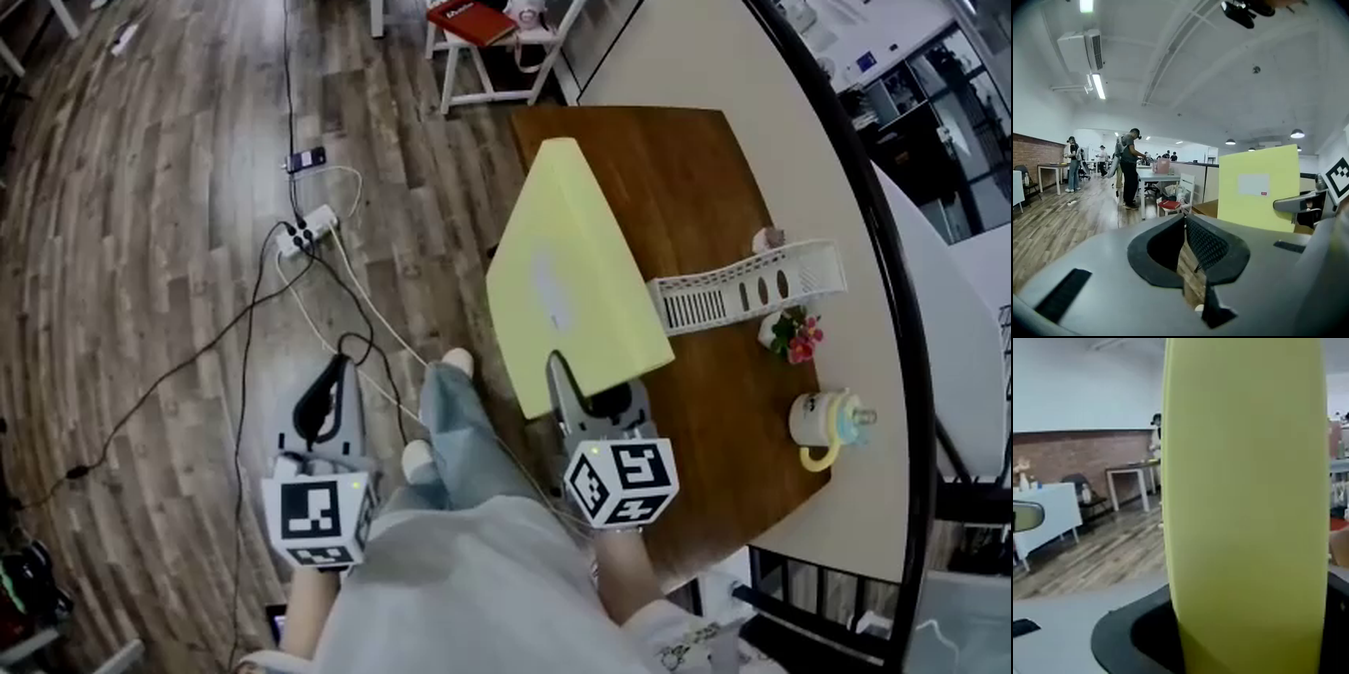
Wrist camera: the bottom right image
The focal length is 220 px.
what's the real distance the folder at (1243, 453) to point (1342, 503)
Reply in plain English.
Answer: approx 1.37 m
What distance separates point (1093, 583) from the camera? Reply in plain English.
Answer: 1.95 m from the camera.
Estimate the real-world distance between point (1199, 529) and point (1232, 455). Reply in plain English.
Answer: That's roughly 0.02 m.
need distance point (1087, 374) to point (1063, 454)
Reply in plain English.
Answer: I get 1.29 m.
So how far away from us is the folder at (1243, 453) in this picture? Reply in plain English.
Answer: 0.05 m, roughly.
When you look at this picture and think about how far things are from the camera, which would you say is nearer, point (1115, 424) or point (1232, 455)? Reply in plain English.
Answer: Point (1232, 455) is in front.
